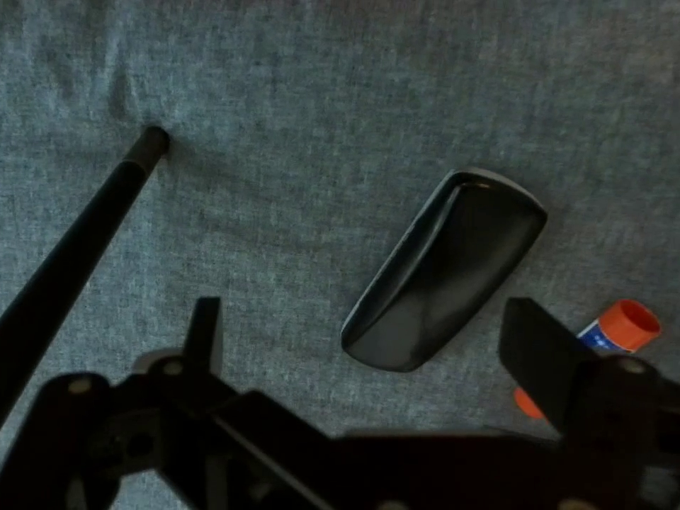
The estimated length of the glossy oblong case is 15 cm.
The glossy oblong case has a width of 7 cm.
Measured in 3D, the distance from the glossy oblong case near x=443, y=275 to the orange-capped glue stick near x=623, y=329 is 11 cm.
